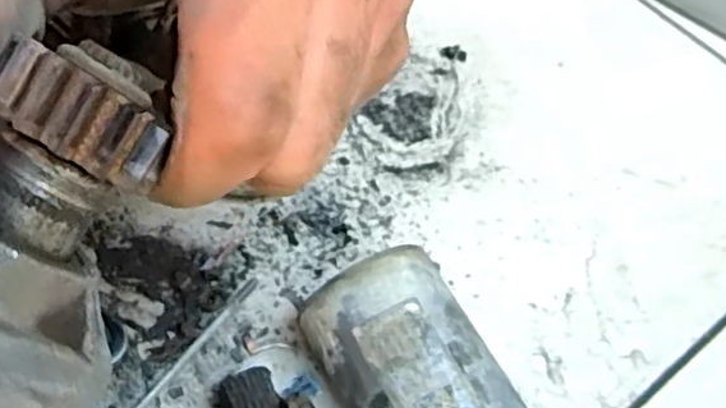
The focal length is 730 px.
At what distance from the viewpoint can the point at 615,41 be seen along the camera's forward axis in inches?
19.26

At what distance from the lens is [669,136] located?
45.1 cm

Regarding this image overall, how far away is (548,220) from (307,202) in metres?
0.127

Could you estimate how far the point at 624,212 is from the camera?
1.365 ft

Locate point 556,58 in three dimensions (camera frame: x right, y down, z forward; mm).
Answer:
(110, -85, 473)

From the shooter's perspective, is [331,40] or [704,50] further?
[704,50]

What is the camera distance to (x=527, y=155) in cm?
42.8

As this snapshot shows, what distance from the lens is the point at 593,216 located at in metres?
0.412

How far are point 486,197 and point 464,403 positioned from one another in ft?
0.510

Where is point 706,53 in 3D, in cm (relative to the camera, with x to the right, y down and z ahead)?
(19.8, -8.7, 48.9)

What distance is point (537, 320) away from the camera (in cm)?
37.3

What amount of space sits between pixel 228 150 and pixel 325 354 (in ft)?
0.630

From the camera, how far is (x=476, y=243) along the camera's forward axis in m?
0.390

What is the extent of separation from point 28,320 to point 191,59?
0.171ft

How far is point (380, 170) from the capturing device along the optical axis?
0.406 metres

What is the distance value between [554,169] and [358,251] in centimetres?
12.3

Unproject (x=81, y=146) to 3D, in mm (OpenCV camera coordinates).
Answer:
(-48, -10, 117)

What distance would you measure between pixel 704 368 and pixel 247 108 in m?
0.325

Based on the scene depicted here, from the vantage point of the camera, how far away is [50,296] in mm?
117
